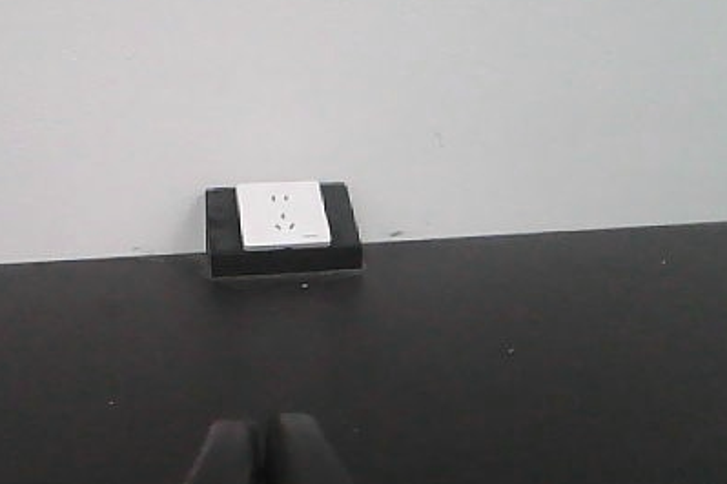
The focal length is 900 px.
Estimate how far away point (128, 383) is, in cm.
63.8
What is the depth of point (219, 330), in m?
0.726
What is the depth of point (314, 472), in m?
0.101
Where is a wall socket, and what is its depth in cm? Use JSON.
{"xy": [283, 211], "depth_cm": 88.4}
